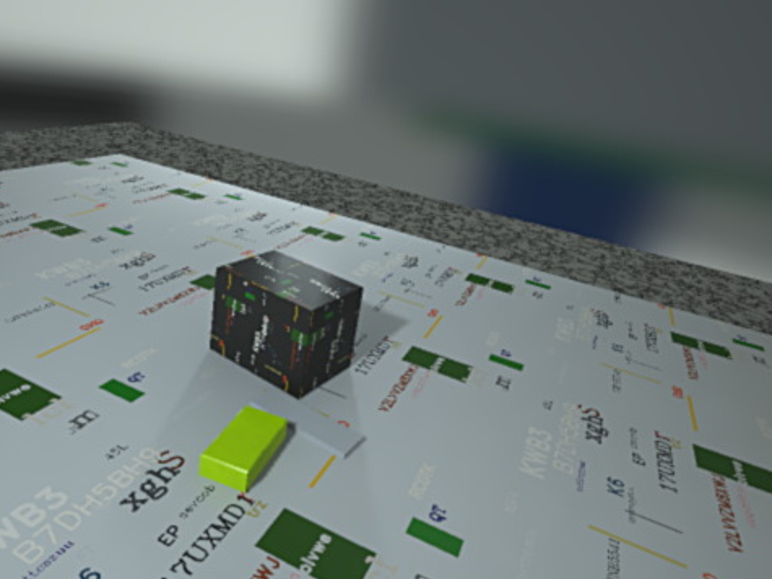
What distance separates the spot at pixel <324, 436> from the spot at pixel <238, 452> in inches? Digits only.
2.6
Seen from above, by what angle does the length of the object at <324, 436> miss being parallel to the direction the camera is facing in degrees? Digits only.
65
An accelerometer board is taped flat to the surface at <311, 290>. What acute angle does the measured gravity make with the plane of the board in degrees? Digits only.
90
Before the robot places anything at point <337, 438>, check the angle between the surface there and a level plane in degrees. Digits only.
1
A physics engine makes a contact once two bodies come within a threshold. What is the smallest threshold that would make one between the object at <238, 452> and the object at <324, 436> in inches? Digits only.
0.4
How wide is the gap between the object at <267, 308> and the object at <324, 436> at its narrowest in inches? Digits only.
0.3
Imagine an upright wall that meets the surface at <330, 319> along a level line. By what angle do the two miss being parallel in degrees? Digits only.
0
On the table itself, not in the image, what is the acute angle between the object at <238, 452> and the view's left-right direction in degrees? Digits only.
75
